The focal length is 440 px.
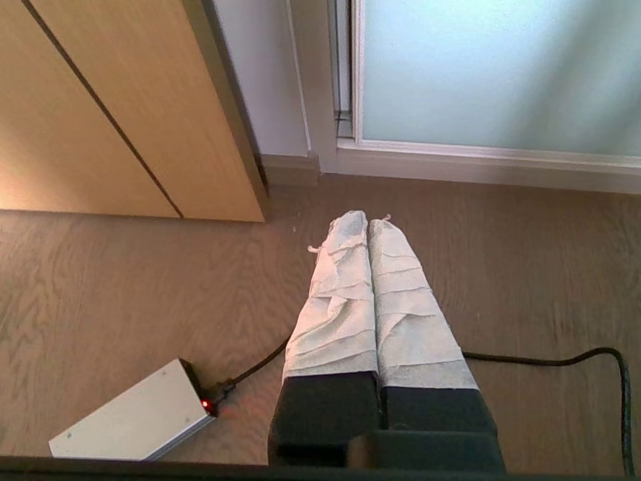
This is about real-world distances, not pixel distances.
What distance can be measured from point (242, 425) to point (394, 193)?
48.8 cm

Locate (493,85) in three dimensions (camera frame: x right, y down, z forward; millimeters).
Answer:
(258, -230, 644)

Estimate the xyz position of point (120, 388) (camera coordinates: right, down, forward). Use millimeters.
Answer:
(-327, 242, 702)

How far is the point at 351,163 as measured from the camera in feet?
2.727

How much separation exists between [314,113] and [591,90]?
412 millimetres

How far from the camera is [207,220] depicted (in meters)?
0.825

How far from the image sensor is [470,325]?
713 mm

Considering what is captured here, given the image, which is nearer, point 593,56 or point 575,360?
point 593,56

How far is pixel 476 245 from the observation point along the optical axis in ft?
2.543

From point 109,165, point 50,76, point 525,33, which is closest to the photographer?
point 50,76

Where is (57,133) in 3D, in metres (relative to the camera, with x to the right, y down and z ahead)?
(-0.365, -0.148, 0.600)

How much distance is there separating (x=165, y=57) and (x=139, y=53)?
27 millimetres

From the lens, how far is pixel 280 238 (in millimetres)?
802

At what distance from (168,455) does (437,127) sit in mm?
676

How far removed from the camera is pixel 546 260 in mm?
755

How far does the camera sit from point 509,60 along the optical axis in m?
0.602

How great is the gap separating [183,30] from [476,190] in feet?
1.955

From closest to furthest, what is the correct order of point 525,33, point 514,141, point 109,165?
point 525,33
point 109,165
point 514,141

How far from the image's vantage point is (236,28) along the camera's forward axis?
55.8 cm

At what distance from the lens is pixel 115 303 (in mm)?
766

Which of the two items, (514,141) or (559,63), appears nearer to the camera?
(559,63)

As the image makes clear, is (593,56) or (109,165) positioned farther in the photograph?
(109,165)

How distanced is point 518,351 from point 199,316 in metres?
0.531
